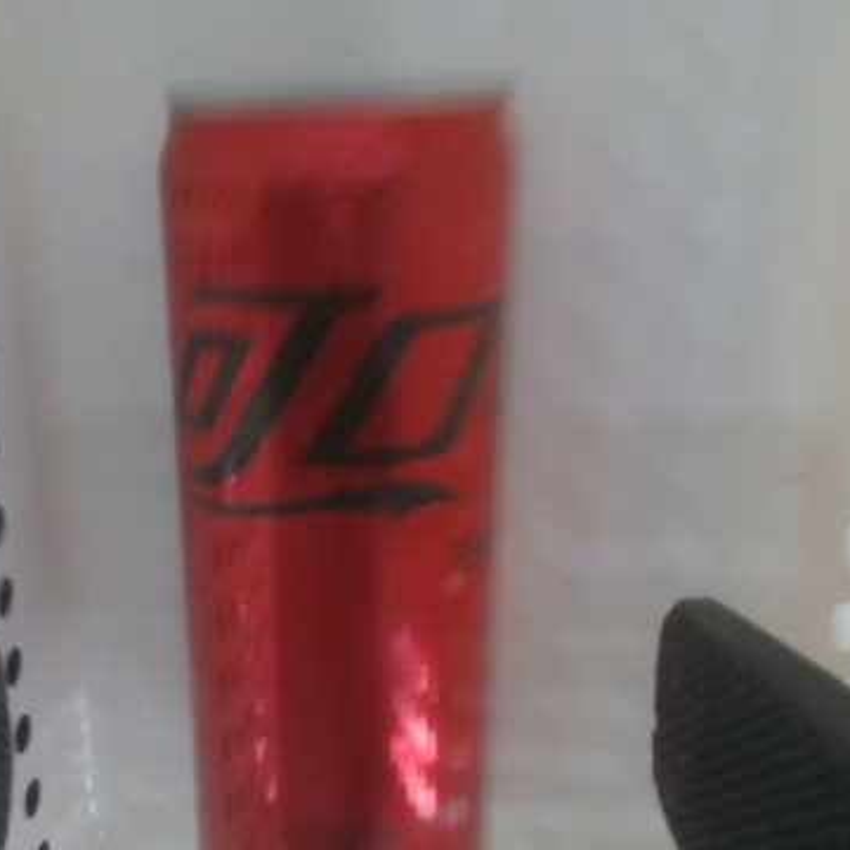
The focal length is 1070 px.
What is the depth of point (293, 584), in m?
0.187
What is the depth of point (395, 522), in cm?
18.8
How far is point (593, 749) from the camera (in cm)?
23.1
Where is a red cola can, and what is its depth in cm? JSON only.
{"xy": [336, 192], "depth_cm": 17.3}
